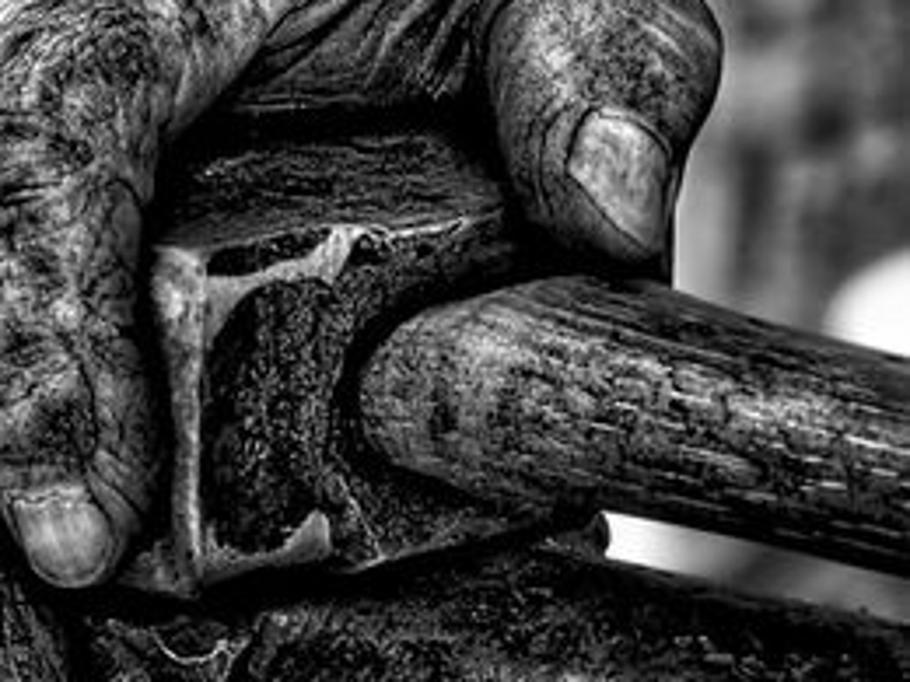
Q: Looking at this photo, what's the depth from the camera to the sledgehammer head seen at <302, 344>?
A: 0.752 meters
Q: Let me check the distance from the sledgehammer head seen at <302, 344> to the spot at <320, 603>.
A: 0.034 meters
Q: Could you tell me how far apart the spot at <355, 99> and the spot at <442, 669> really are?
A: 0.082 meters
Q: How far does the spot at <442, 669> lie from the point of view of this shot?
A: 0.751 meters
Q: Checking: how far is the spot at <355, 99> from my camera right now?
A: 0.795 meters
